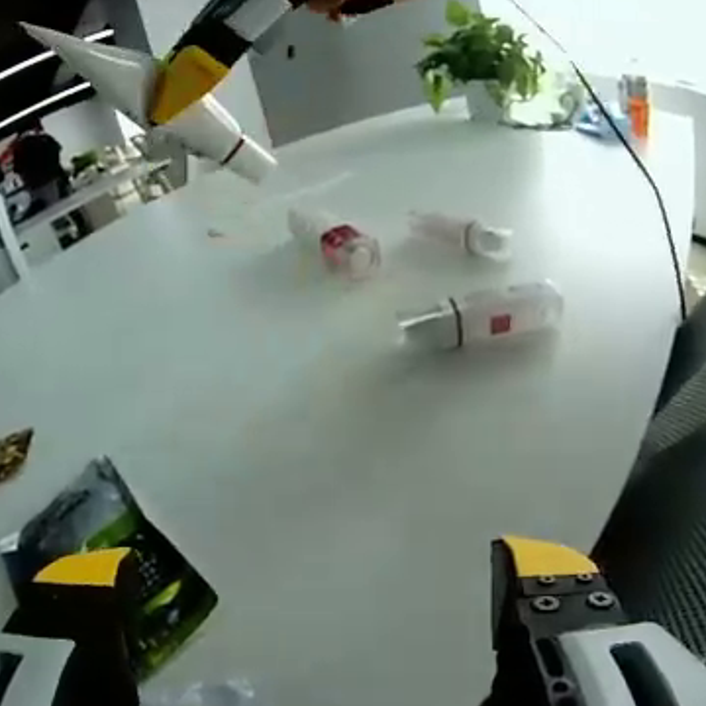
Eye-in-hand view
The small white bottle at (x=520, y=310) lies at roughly 0.26 m from the camera.
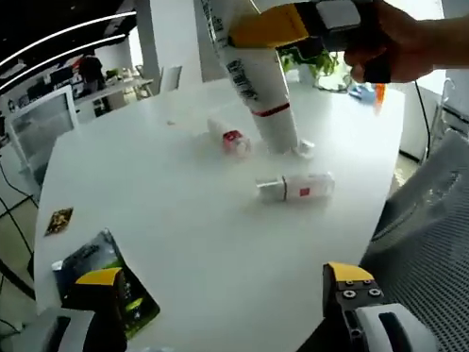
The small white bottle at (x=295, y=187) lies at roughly 0.27 m from the camera.
